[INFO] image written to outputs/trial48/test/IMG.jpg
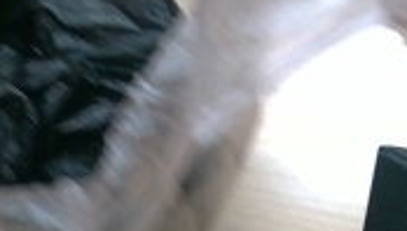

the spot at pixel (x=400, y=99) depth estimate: 30.4 cm
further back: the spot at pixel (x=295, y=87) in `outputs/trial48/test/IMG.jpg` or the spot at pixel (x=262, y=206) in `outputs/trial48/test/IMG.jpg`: the spot at pixel (x=295, y=87) in `outputs/trial48/test/IMG.jpg`
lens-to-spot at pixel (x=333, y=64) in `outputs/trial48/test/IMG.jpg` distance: 32.8 cm
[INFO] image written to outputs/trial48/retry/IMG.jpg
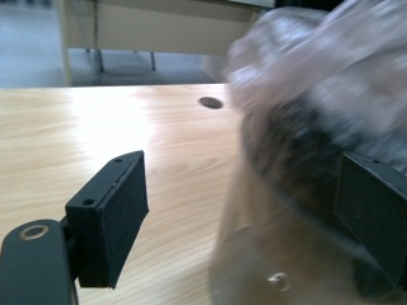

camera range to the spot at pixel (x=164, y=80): 216.6 cm
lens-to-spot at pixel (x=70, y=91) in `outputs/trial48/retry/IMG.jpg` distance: 48.0 cm
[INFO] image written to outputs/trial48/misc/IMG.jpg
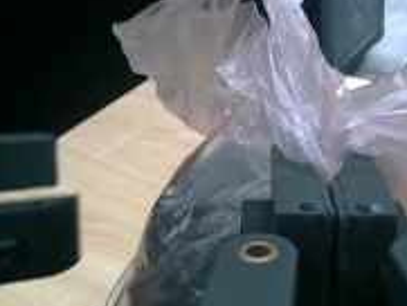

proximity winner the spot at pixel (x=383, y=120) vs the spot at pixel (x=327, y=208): the spot at pixel (x=327, y=208)
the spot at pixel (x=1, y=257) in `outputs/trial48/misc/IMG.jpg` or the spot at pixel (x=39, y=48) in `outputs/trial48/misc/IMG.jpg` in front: the spot at pixel (x=1, y=257) in `outputs/trial48/misc/IMG.jpg`
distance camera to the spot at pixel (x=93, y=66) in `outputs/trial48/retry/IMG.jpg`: 210.1 cm
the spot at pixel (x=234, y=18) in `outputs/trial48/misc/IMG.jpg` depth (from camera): 14.0 cm
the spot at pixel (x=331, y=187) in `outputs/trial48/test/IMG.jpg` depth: 24.8 cm
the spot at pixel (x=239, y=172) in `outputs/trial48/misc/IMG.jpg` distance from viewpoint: 11.3 cm
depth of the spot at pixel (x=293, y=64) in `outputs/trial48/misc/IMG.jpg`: 11.5 cm
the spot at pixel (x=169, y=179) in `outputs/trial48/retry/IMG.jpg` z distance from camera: 35.2 cm
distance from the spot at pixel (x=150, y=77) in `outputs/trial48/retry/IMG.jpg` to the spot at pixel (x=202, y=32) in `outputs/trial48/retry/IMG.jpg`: 60.0 cm
